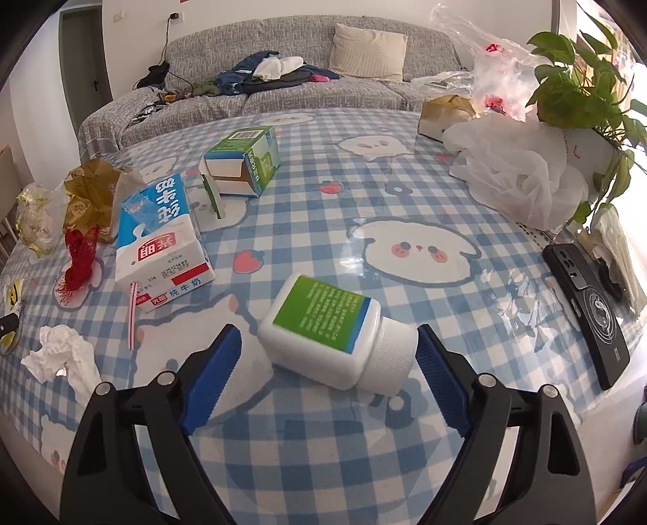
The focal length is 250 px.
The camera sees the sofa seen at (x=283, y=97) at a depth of 0.798 metres.
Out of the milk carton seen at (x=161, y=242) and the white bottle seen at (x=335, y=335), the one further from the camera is the milk carton.
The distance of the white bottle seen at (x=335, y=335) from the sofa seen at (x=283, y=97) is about 0.985 metres.
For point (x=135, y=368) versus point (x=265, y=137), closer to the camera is point (x=135, y=368).
